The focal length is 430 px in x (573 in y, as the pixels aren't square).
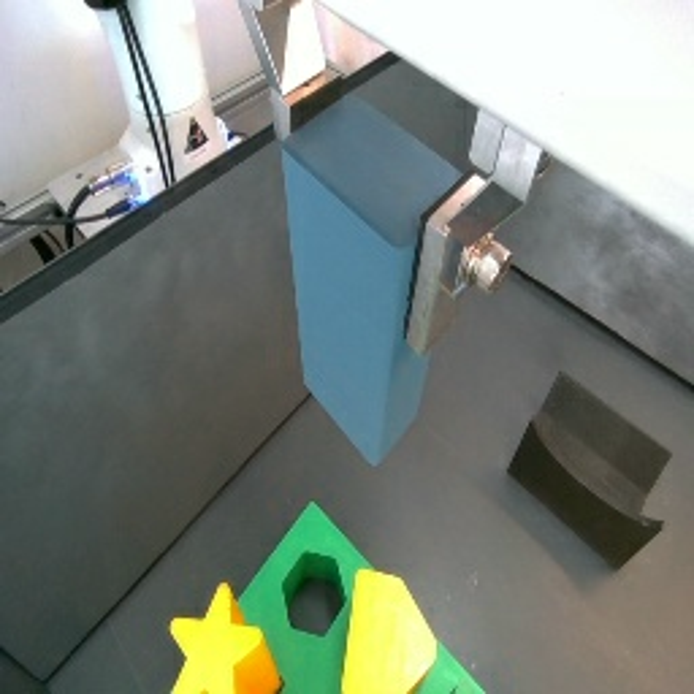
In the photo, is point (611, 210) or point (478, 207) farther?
point (611, 210)

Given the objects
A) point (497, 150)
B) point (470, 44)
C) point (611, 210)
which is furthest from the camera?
point (611, 210)

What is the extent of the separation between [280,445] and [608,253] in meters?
0.462

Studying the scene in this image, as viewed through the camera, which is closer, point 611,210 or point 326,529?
point 326,529

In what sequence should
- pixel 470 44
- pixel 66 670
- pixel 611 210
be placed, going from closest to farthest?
pixel 470 44 → pixel 66 670 → pixel 611 210

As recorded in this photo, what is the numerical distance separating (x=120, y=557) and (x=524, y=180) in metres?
0.421

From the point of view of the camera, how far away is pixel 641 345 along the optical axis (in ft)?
1.744

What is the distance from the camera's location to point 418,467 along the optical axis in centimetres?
46.3

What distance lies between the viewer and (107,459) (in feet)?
1.264

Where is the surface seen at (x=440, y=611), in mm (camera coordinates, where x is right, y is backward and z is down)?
(94, -390, 181)

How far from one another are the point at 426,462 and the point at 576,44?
427mm

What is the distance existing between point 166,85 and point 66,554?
422 mm

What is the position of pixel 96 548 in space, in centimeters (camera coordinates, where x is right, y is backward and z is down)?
(-21.9, -38.0, 13.5)

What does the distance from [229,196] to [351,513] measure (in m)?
0.282

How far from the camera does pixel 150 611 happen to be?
0.390m

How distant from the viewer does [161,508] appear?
1.352 ft

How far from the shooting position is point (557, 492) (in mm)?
419

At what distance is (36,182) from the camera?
74.5cm

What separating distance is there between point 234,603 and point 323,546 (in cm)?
12.4

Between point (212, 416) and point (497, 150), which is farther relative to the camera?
point (212, 416)

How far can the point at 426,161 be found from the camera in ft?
0.433

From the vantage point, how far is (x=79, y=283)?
37.4 cm

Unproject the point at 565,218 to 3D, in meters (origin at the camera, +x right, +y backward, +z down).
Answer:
(0.312, -0.580, -0.136)
